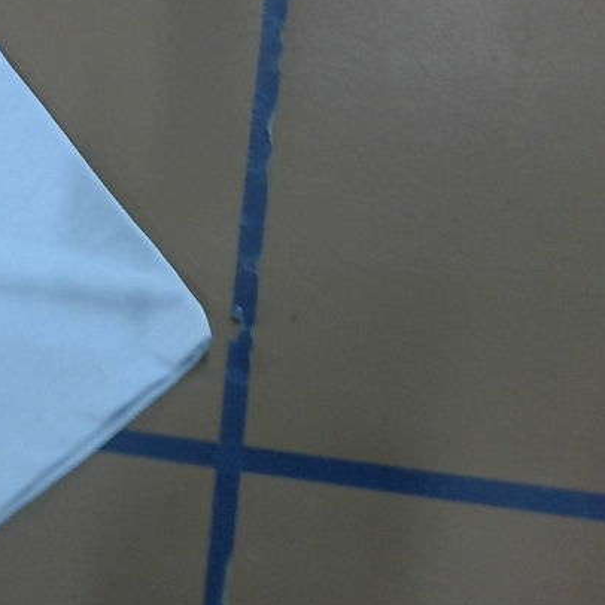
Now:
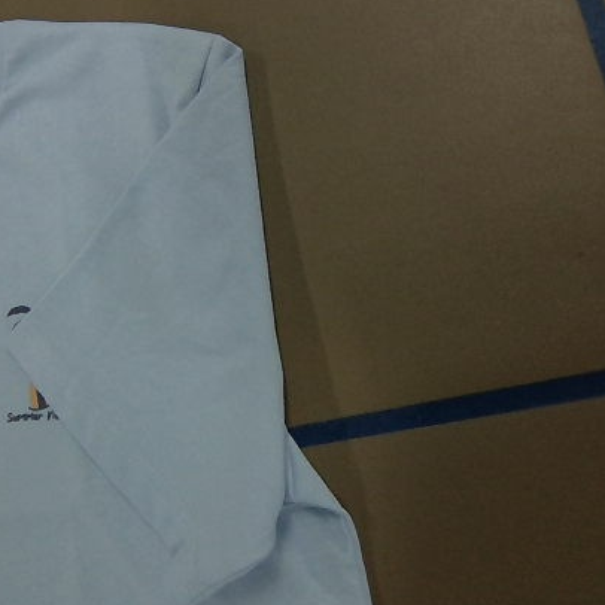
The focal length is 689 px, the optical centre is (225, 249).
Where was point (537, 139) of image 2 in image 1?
[169, 189]
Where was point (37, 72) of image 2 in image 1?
out of view
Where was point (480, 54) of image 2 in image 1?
[154, 80]
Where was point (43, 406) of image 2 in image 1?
out of view
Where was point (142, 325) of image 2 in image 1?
out of view
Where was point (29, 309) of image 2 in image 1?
out of view
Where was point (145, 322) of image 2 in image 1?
out of view
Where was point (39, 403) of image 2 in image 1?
out of view
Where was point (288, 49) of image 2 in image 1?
out of view
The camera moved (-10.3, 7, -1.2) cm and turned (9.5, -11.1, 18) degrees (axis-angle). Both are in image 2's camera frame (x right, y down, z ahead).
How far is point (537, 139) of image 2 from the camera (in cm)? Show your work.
In image 1: (169, 189)
Lens distortion: small
Without the rotation = (169, 189) rotated by (-9.5, 11.1, -18) degrees = (303, 301)
Shift in x = 303 - 537 = -234 px
Pixels from centre = 303 - 225 = 78 px
Depth = (focal length * move right - pixels from centre * move ahead) / shift = (689 * (-10.3) - 78 * (-1.2)) / (-234) = (-7096.7 - (-93.6)) / (-234) = -7003.1 / (-234) = 29.9 cm
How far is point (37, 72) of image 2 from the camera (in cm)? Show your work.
In image 1: out of view, so can't triangulate
Depth ≈ 41.3 cm
